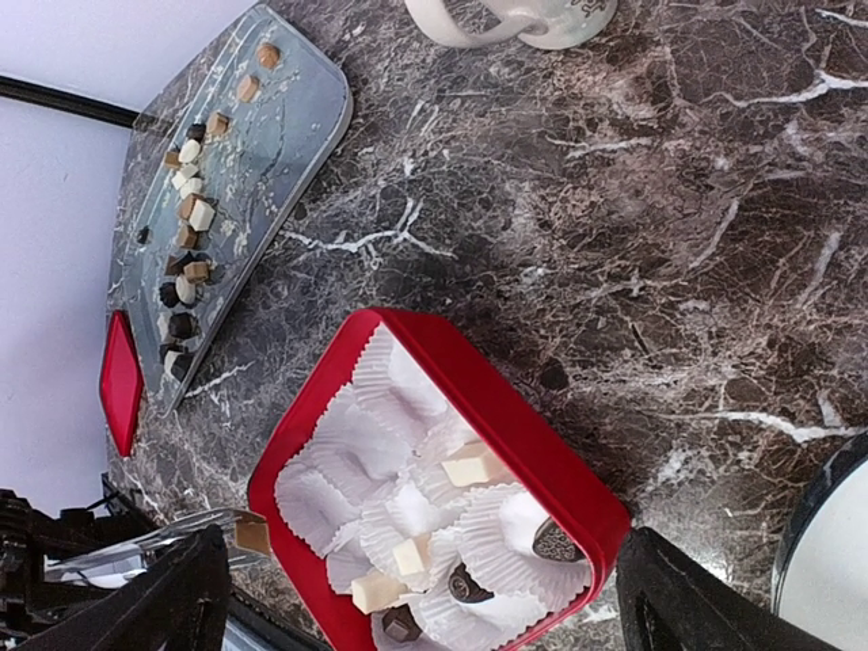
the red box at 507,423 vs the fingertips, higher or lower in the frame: higher
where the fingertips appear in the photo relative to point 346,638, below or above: above
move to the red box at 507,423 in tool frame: right: 3.9 cm, down: 4.1 cm, forward: 10.5 cm
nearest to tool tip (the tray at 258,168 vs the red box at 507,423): the red box
